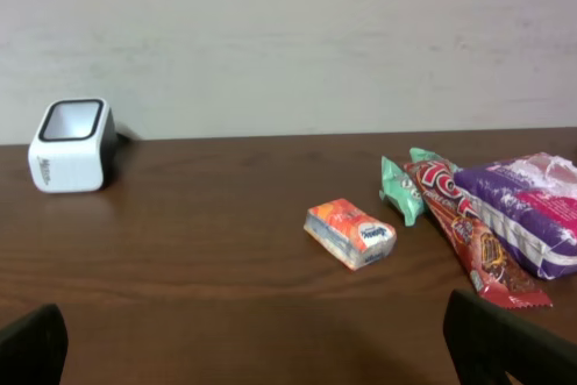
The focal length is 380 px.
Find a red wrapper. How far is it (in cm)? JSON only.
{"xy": [503, 283], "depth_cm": 30.9}
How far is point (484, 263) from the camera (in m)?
0.316
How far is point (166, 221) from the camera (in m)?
0.422
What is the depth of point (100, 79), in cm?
57.2
